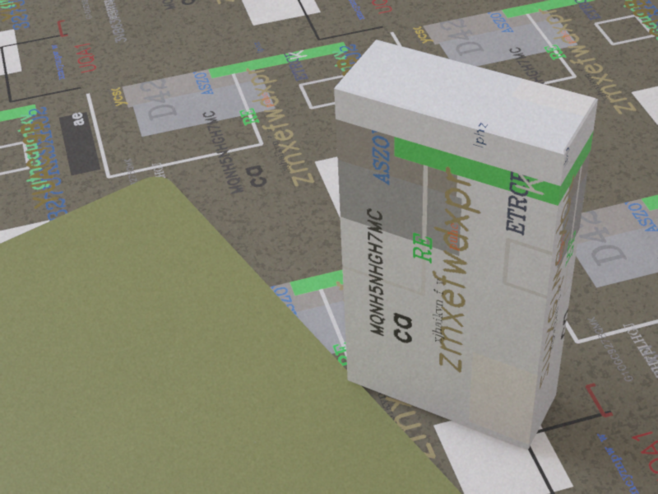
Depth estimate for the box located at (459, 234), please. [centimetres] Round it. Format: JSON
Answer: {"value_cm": 48}
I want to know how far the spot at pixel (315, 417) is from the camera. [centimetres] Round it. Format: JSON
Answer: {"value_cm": 57}
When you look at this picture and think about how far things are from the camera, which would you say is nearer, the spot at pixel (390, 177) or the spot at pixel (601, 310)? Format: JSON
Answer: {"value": "spot at pixel (390, 177)"}
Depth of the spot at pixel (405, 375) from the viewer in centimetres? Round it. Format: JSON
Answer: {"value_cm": 56}
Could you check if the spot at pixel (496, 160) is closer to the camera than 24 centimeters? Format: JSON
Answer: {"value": false}
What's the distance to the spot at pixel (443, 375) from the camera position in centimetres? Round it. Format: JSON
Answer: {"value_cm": 54}
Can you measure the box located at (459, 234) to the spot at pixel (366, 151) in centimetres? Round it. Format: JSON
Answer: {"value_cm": 5}
